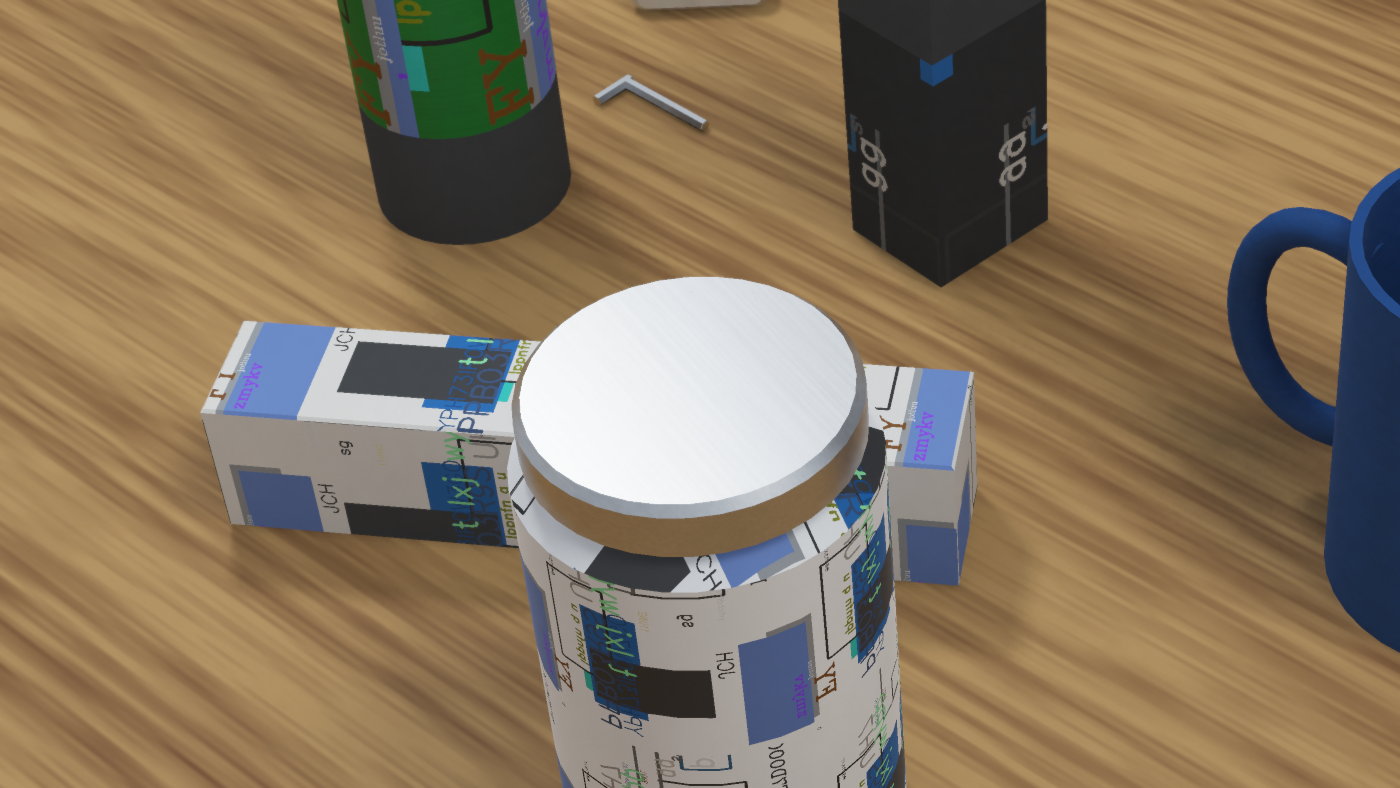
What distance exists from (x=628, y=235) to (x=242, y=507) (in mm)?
154

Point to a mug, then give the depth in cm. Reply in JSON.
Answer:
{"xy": [1360, 389], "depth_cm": 69.1}

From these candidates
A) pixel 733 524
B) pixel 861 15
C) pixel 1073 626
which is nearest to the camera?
pixel 733 524

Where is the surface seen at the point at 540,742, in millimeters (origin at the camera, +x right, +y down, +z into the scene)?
(-40, 87, 730)

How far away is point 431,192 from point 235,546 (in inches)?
5.29

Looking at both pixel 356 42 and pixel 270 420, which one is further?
pixel 356 42

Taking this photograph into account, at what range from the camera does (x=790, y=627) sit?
1.995 feet

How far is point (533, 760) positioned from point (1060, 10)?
34.2 centimetres

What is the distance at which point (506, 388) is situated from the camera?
2.509 ft

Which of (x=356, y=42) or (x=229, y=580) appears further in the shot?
(x=356, y=42)

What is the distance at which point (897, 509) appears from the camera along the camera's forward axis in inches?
29.21

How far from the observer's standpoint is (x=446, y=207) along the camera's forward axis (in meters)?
0.870

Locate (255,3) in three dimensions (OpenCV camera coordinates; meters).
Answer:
(-0.149, -0.131, 0.985)

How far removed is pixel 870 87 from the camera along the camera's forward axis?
82.1 centimetres

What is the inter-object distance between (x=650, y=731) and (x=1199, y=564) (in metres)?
0.192

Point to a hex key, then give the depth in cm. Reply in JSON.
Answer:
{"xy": [652, 99], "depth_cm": 92.1}

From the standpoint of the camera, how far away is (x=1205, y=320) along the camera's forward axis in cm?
82.5

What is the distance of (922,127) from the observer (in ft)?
2.659

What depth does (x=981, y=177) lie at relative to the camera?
83.1 centimetres
